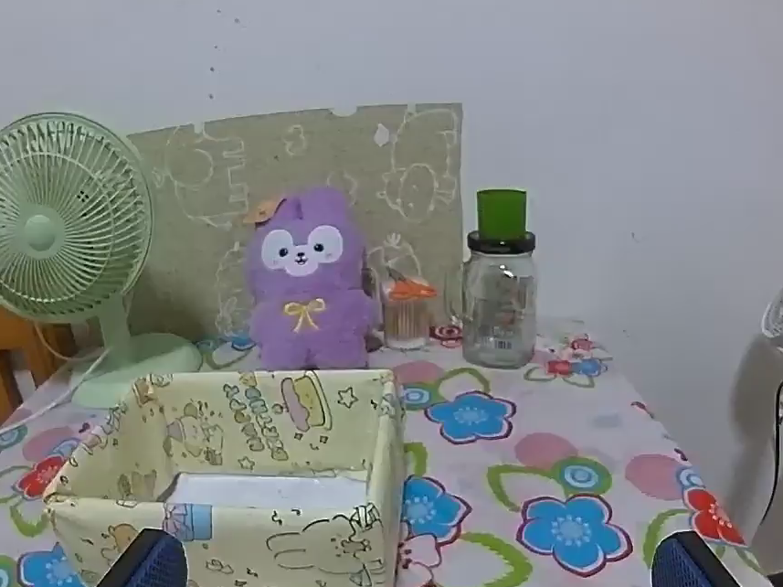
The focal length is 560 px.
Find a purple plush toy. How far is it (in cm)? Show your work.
Pixel: (312, 315)
Edge pixels: (249, 281), (361, 276)
Size in pixels = √((361 − 249)² + (281 − 276)²) = 112 px
True size ≈ 12.6 cm
Distance = focal length × true size ÷ size in pixels = 560 × 12.6 ÷ 112 = 63.0 cm
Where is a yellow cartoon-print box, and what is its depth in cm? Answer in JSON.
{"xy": [211, 432], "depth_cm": 40.3}
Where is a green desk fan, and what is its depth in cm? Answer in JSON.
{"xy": [54, 204], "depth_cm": 42.0}
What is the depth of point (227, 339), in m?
0.710
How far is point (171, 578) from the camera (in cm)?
9.5
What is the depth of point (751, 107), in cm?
60.7
